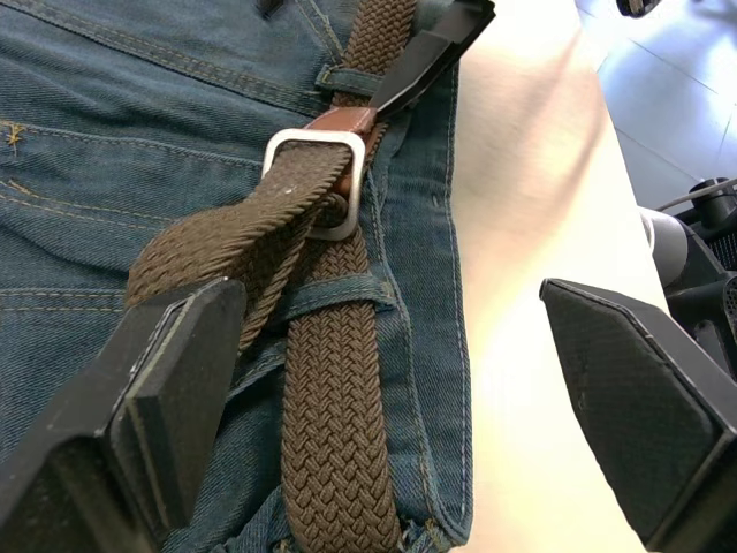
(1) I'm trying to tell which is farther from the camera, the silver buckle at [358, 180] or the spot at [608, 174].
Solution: The spot at [608, 174].
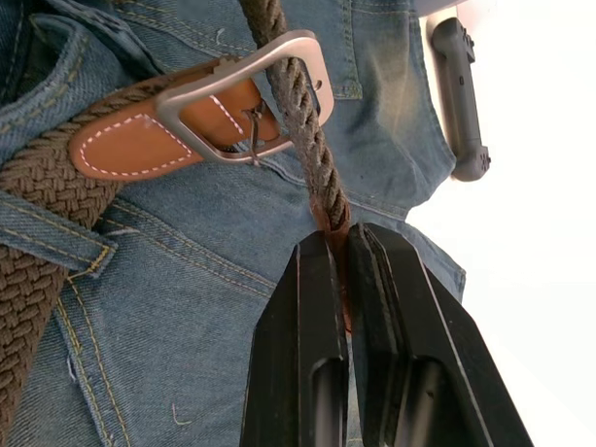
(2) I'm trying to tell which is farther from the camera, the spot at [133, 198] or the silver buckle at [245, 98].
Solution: The spot at [133, 198].
